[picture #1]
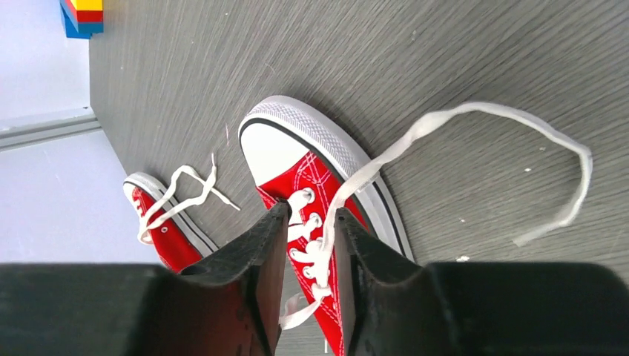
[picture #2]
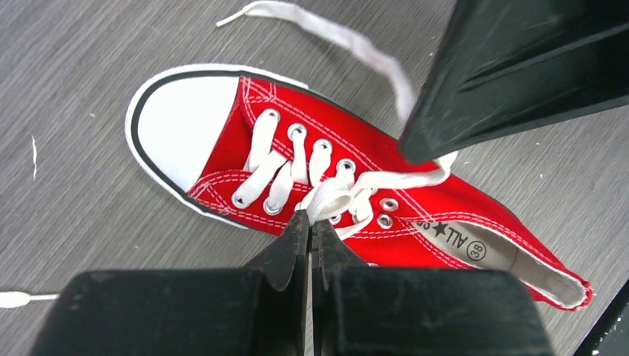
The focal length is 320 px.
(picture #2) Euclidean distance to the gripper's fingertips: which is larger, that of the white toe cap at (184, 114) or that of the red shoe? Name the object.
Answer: white toe cap
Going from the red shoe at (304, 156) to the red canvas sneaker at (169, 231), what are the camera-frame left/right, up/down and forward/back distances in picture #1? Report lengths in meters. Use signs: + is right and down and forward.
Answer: [-0.197, 0.087, 0.248]
